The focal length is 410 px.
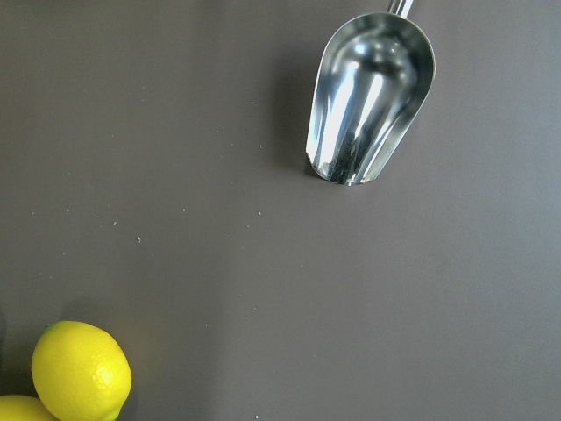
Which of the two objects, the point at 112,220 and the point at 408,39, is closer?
the point at 408,39

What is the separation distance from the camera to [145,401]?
361mm

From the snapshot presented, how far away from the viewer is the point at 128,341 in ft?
1.199

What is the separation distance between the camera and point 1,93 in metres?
0.385

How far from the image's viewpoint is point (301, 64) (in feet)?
1.276

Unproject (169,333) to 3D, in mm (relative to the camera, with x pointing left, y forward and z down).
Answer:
(101, 366, 112)

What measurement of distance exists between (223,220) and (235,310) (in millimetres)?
82

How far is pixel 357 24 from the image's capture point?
0.345m

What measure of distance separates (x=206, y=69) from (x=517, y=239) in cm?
33.3

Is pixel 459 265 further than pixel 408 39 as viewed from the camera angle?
Yes

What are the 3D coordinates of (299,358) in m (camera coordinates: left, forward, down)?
(-0.016, 0.365, 0.134)

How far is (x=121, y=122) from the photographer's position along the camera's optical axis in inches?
15.08

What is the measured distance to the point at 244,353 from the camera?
0.365 meters

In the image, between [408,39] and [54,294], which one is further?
[54,294]

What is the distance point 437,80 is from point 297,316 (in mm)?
259

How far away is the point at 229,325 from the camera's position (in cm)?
36.7

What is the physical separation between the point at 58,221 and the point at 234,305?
181mm

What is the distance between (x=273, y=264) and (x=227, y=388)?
0.387 feet

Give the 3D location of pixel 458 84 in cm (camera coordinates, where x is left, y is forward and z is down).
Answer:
(-16.9, 38.7, -11.9)

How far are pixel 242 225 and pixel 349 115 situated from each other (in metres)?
0.141

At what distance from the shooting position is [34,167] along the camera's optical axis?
0.379m
